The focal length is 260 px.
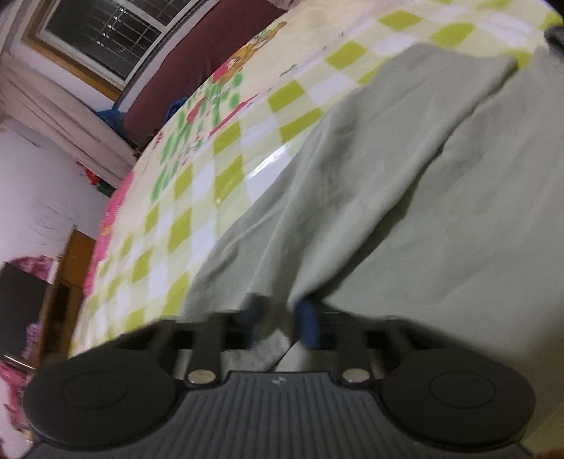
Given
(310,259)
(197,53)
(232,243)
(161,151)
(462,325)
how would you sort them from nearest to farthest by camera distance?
(462,325) → (310,259) → (232,243) → (161,151) → (197,53)

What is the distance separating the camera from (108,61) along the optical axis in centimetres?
159.9

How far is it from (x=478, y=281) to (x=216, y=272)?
6.53 inches

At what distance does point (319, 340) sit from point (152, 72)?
2.30 metres

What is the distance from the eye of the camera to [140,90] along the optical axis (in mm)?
1723

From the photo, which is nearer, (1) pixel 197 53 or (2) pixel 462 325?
(2) pixel 462 325

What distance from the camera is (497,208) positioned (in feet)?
0.30

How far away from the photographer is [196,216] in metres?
0.33

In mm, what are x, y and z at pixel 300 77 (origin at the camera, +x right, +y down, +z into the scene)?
(34, -239, 341)

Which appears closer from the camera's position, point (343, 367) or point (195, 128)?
point (343, 367)

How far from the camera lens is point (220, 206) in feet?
0.97

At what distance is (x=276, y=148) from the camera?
27.0 cm

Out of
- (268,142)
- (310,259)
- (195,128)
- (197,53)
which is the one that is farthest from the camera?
(197,53)

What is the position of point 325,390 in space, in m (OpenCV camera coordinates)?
(0.011, 0.035, 0.052)

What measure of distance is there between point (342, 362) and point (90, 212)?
8.257ft

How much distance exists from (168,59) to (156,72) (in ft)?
0.49

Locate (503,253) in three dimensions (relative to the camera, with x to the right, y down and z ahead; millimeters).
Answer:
(97, 7, 82)

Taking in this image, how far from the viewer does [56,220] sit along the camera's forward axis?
1.58 meters

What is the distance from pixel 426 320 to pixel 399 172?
80mm

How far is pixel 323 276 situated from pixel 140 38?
2594 mm

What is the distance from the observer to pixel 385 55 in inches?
9.45

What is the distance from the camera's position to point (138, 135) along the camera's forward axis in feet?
6.12

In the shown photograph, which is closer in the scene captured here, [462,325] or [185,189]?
[462,325]
